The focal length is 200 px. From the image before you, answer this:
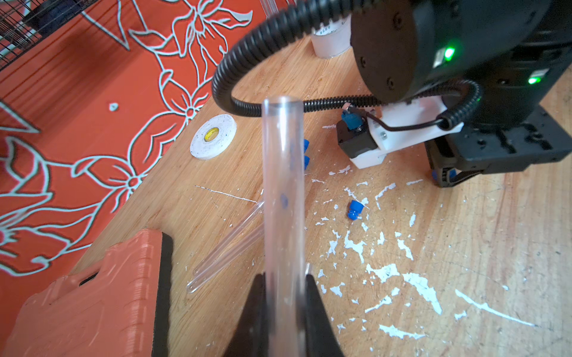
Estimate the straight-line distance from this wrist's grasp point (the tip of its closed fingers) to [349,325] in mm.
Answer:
158

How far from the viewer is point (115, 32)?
435mm

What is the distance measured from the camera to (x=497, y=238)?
194mm

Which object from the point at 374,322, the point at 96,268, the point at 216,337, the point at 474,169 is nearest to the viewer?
the point at 474,169

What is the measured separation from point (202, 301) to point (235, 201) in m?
0.14

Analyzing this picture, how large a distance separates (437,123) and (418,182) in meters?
0.14

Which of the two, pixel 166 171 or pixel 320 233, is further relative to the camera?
pixel 166 171

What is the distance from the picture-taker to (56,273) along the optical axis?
447mm

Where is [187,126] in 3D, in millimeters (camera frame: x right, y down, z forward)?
(-288, -122, 563)

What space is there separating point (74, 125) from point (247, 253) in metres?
0.46

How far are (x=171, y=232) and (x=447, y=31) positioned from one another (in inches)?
17.23

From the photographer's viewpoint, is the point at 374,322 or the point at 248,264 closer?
the point at 374,322

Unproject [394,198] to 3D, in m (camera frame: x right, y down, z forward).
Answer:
(0.131, 0.031, 0.250)

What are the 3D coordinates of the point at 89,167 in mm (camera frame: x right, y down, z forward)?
(-452, -12, 452)

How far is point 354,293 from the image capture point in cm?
21.7

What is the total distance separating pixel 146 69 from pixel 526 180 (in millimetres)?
710

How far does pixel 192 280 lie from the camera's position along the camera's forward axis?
293mm

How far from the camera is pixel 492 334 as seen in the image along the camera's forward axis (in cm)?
16.6

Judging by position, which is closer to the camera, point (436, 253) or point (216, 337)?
point (436, 253)

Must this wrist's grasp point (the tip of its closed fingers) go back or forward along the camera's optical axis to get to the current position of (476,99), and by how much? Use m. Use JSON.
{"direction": "forward", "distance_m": 0.026}

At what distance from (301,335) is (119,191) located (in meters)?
0.62

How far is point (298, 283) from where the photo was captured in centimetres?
7.2

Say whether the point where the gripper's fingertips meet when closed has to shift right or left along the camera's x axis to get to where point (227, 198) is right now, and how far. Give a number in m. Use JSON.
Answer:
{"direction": "left", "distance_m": 0.113}

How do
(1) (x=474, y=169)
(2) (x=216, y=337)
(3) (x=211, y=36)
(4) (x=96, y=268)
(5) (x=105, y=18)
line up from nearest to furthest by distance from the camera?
(1) (x=474, y=169)
(2) (x=216, y=337)
(4) (x=96, y=268)
(5) (x=105, y=18)
(3) (x=211, y=36)

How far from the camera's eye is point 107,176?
48.0cm

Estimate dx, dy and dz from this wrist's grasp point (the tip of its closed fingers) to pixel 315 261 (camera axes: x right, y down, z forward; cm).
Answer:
(3.2, 5.3, 15.4)

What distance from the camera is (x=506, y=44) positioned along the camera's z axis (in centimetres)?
8.9
